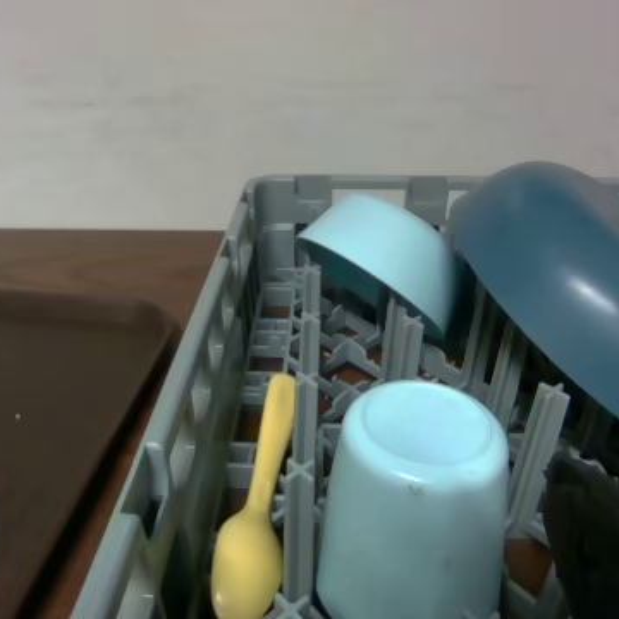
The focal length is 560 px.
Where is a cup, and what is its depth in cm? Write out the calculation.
Position in the image: (418, 482)
Edge pixels: (328, 495), (506, 511)
Span in the image = sqrt((506 - 328)**2 + (511 - 495)**2) = 179 px
True span ~ 6.1 cm
Distance from the camera = focal length * true span / span in the image = 560 * 6.1 / 179 = 19.1 cm
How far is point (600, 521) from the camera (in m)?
0.080
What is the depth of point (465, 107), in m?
0.539
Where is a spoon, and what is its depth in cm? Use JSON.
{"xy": [246, 573], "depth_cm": 23.6}
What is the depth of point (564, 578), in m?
0.089
